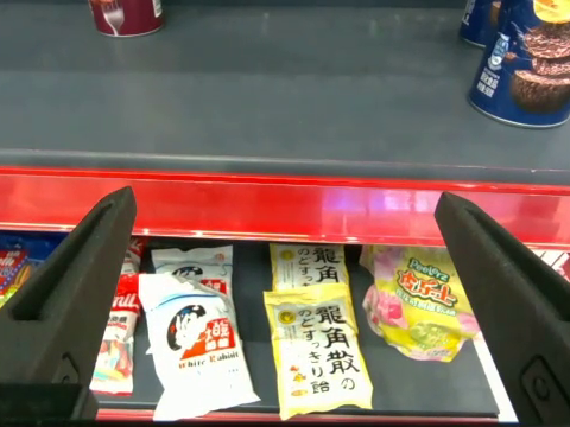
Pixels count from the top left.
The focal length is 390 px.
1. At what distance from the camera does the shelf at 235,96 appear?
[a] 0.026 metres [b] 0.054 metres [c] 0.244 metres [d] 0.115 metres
c
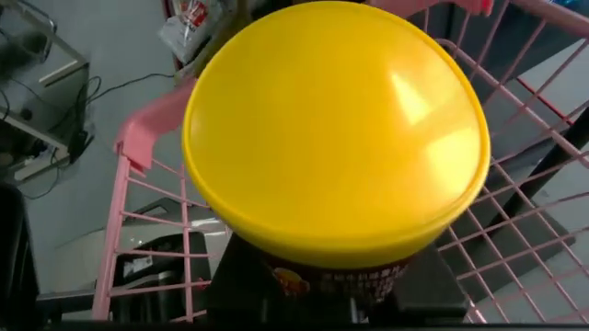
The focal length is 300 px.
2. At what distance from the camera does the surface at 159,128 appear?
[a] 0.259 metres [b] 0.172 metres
a
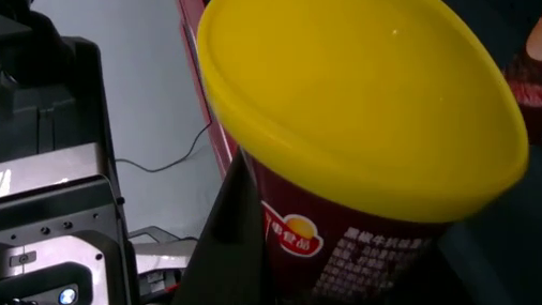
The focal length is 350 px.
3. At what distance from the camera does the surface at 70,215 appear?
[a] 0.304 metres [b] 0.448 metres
b
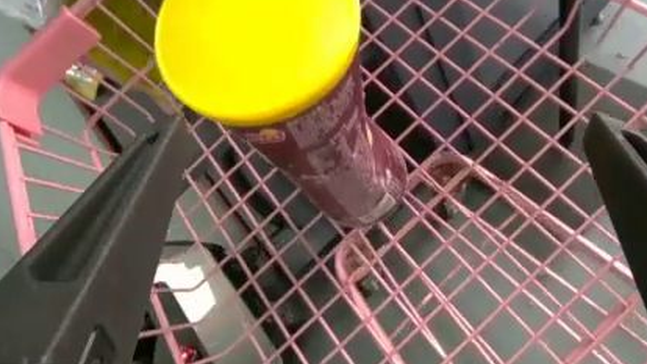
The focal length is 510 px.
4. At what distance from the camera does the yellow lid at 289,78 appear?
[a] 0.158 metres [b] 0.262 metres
a
